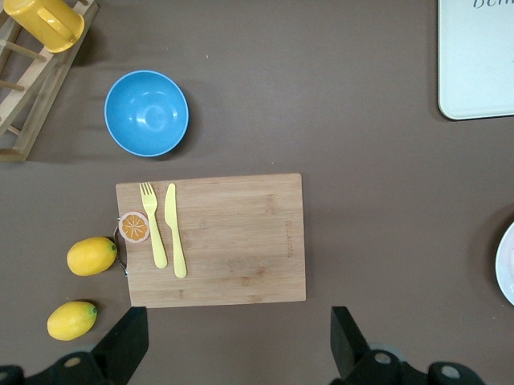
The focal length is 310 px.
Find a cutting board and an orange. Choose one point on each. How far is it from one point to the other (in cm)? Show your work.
Cutting board: pixel (242, 222), depth ≈ 55.8 cm
Orange: pixel (134, 228), depth ≈ 55.9 cm
Offset in the image plane ≈ 19.4 cm
Depth offset = 55.9 - 55.8 = 0.1 cm
Total distance = √(offset in the image plane² + depth offset²) = √(19.4² + 0.1²) = 19.4 cm
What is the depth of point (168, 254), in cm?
56.6
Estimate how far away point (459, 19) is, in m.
0.519
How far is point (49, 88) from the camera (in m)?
0.529
